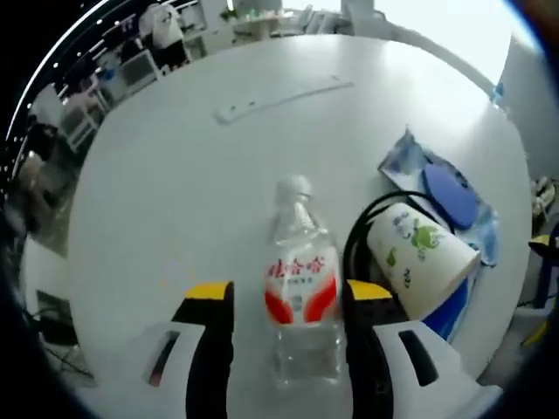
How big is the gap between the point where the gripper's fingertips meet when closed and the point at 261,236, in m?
0.057

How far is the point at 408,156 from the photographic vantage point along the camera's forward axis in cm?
19.7

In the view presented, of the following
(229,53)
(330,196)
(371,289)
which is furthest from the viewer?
(229,53)

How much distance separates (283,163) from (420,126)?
0.268 meters

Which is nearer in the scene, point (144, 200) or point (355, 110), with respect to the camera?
point (144, 200)

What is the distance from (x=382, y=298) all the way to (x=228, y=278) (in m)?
0.129

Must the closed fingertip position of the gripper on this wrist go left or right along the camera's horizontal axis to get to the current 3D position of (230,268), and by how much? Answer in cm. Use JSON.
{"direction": "left", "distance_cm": 5.0}

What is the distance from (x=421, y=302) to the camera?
2.95 inches

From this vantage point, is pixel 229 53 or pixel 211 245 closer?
pixel 211 245

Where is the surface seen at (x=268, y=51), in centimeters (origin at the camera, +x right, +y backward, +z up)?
(-6.3, -47.3, 53.0)

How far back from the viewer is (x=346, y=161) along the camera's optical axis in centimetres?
21.2

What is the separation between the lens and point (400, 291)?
95mm

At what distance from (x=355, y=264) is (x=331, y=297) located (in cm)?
6.4

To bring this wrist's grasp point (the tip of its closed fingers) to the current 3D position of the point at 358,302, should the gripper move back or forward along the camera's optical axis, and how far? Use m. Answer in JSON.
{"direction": "back", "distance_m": 0.047}

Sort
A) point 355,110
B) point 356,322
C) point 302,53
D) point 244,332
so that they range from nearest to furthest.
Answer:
point 356,322 < point 244,332 < point 355,110 < point 302,53

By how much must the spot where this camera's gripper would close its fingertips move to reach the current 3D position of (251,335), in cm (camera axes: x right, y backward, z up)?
(-2.8, -0.5, -6.2)

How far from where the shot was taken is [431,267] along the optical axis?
0.078m

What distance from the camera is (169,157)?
0.772 feet

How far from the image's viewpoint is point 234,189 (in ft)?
0.653

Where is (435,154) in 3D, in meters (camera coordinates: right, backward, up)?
(0.217, -0.200, 0.074)

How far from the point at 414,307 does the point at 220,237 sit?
0.568 feet

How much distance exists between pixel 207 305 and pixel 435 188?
0.827 ft

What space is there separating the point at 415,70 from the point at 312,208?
74.2 cm

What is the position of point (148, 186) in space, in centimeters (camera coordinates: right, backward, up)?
(-19.8, -21.2, 2.7)

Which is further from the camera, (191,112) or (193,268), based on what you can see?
(191,112)

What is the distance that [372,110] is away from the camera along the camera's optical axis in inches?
10.47

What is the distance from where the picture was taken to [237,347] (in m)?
0.123
